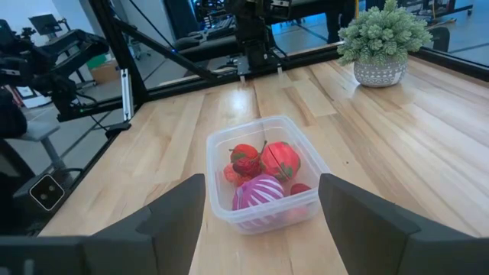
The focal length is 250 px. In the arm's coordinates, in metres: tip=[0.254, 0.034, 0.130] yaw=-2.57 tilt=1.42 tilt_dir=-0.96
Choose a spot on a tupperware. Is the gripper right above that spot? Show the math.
Tupperware: at (252, 221)
Going straight down, the gripper lands: below the image
Gap right in the image: about -0.031 m
Gap up in the image: about 0.083 m
Image right, in the arm's axes = (cos(yaw), sin(yaw)) = (cos(-2.57), sin(-2.57)) = (-0.841, -0.541)
Image up, in the arm's axes = (-sin(yaw), cos(yaw)) = (0.541, -0.841)
Move = gap right * image right + gap up * image up = -0.031 * (-0.841, -0.541) + 0.083 * (0.541, -0.841) = (0.071, -0.053) m
Target = tip + move = (0.254, 0.034) + (0.071, -0.053) = (0.325, -0.019) m
Distance to move = sqrt(0.071^2 + (-0.053)^2) = 0.089 m
Lined up (within 0.02 m)? 0.089 >= 0.02, so no
